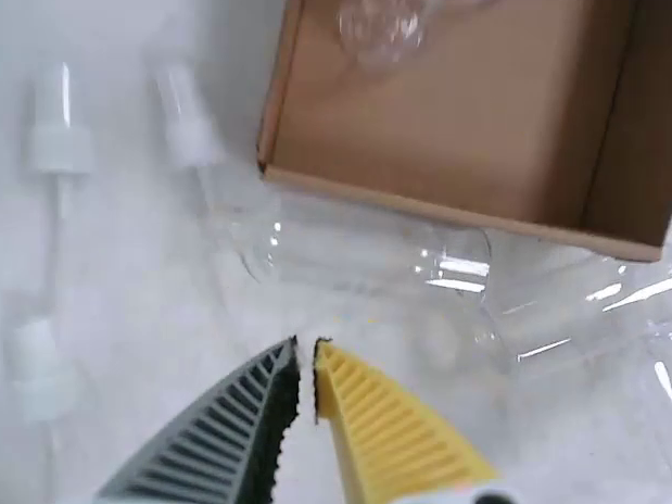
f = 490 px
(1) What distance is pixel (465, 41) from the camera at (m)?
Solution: 0.19 m
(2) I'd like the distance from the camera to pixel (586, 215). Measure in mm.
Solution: 210 mm
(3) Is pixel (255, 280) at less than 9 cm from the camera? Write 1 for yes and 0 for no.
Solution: 0
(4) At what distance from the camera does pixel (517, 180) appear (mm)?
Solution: 205 mm
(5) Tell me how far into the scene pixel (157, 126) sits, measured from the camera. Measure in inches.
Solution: 7 in
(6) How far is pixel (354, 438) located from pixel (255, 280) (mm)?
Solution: 122 mm
